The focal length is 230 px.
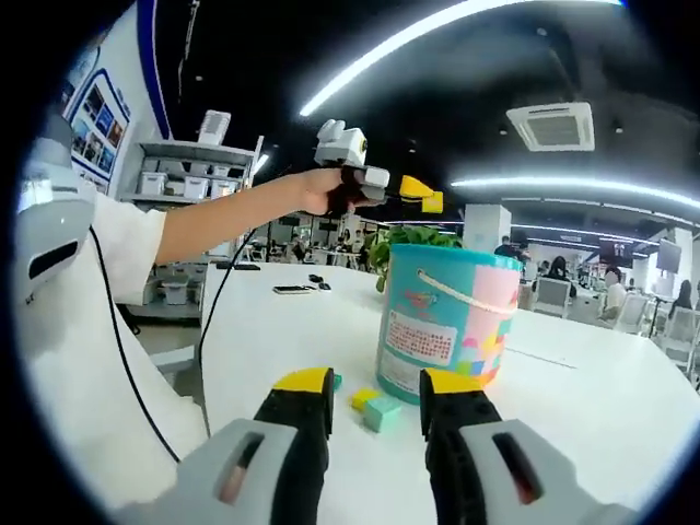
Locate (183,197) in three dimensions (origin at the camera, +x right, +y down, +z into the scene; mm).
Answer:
(-1816, -686, 1644)

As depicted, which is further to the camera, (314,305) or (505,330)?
(314,305)

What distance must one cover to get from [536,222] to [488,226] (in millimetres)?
1816

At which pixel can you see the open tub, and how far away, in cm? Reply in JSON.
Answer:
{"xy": [445, 323], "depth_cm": 24.2}

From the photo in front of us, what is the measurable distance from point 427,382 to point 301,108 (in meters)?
3.146

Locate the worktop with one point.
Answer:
[591,405]

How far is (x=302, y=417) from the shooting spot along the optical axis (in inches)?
2.58

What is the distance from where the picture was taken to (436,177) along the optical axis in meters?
4.405

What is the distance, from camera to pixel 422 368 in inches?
10.00

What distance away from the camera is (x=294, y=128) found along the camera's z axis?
3086mm

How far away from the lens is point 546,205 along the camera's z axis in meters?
4.099

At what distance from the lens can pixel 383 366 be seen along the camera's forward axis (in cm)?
30.3

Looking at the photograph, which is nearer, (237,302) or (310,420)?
(310,420)

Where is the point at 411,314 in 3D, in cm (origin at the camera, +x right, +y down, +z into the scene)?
(5.3, 5.7, 26.6)

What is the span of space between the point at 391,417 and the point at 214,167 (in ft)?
12.841

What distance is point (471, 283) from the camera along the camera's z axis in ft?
0.756

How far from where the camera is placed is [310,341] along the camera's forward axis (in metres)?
0.427

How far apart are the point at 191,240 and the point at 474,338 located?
0.405m

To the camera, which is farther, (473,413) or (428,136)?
(428,136)
